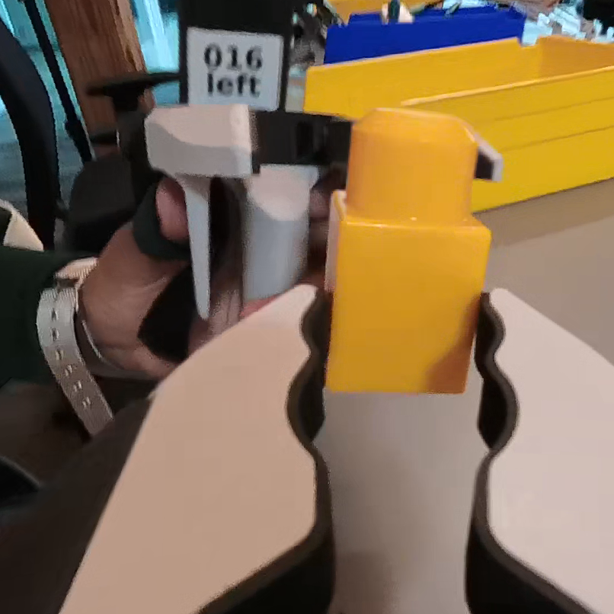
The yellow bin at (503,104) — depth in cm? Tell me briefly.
In camera coordinates, the yellow bin at (503,104) has a depth of 45.4 centimetres.

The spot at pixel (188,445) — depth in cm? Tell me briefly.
In camera coordinates, the spot at pixel (188,445) has a depth of 8.9 centimetres.

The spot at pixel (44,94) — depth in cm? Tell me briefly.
In camera coordinates, the spot at pixel (44,94) has a depth of 134.4 centimetres.

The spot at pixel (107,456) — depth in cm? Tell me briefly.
In camera coordinates, the spot at pixel (107,456) has a depth of 8.9 centimetres.

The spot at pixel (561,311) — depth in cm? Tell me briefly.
In camera coordinates, the spot at pixel (561,311) has a depth of 35.8 centimetres.

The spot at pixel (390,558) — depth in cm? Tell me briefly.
In camera coordinates, the spot at pixel (390,558) has a depth of 22.9 centimetres.

